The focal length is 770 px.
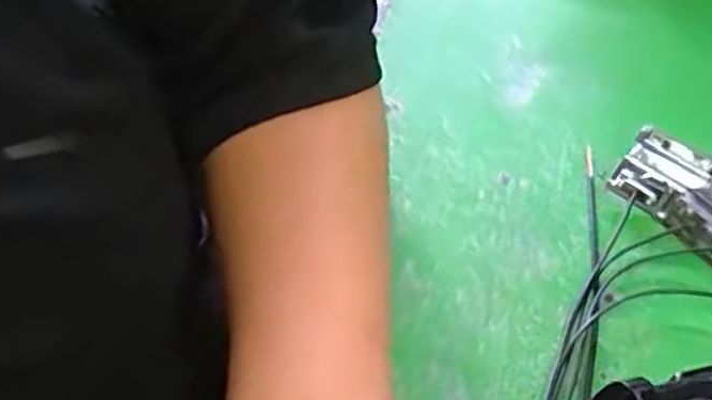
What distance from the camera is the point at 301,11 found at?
28.6cm

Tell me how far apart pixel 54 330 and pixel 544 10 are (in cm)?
34.2

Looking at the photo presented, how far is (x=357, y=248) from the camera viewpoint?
0.900ft

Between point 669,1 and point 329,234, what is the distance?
288 millimetres

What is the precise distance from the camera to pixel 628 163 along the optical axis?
13.32 inches

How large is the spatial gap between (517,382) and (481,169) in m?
0.110

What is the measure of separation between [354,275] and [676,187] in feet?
0.517

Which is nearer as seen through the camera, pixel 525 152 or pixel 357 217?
pixel 357 217

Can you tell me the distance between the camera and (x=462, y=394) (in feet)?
0.983

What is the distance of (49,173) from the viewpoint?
197 mm

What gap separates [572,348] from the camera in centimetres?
29.5

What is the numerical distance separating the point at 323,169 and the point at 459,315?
0.287 ft

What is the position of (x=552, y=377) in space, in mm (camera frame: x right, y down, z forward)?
(76, 69, 295)

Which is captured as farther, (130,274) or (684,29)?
(684,29)

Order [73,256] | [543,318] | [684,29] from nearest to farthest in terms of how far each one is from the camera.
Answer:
[73,256], [543,318], [684,29]

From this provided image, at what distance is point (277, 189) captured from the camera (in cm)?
27.0

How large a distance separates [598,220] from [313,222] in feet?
0.473

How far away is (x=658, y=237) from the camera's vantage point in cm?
33.0

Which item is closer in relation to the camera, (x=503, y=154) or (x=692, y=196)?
(x=692, y=196)

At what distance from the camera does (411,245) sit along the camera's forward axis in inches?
13.49

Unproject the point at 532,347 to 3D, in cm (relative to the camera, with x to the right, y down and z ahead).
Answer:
(7.1, 5.9, 30.7)

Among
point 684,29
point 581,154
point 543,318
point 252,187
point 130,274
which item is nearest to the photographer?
point 130,274

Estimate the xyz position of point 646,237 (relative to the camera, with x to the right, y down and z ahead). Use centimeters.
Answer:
(12.8, 1.7, 33.4)
